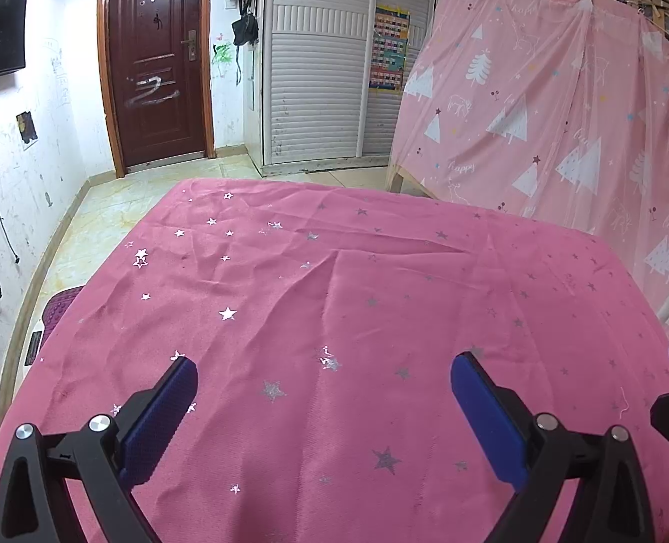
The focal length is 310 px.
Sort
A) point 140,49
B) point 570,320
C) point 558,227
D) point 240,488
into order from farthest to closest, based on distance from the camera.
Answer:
point 140,49 → point 558,227 → point 570,320 → point 240,488

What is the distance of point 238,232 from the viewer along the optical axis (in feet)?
0.81

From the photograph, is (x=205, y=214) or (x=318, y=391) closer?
(x=318, y=391)

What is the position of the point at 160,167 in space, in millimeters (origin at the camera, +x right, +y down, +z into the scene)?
(-1456, -878, 2185)

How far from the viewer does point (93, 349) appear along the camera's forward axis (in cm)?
14.1

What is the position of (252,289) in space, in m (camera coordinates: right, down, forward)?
(-0.054, 0.012, 0.197)

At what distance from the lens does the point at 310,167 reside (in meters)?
2.18

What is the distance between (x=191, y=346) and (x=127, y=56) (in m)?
2.67

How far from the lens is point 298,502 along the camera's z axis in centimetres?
10.2

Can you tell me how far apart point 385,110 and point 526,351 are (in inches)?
93.29

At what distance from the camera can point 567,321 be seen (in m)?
0.20

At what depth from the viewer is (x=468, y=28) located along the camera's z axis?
3.507 feet

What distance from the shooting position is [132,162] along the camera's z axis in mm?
2084

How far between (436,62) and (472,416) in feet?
5.73

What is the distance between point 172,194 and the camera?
294 mm

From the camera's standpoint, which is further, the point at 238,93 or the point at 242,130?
the point at 242,130

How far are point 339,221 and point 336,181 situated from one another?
192.5 centimetres

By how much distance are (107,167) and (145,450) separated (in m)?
2.84

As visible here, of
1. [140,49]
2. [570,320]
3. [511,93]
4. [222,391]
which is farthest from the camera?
[140,49]

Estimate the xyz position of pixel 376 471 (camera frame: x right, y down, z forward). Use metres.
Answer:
(0.019, 0.089, 0.115)

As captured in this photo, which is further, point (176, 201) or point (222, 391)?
point (176, 201)

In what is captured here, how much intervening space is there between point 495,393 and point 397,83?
8.165 ft

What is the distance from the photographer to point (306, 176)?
6.942ft
